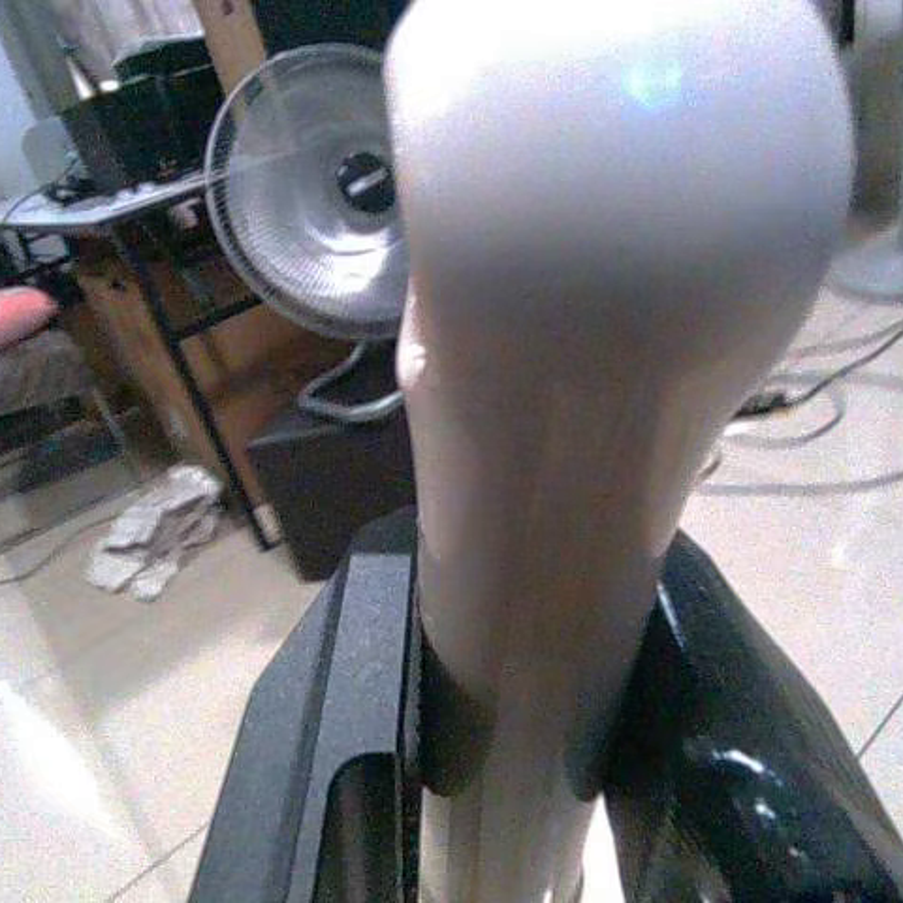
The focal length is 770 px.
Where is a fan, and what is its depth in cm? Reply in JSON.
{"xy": [300, 179], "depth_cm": 102.9}
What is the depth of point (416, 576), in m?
0.069
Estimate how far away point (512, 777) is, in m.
0.072
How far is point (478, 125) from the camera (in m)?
0.060
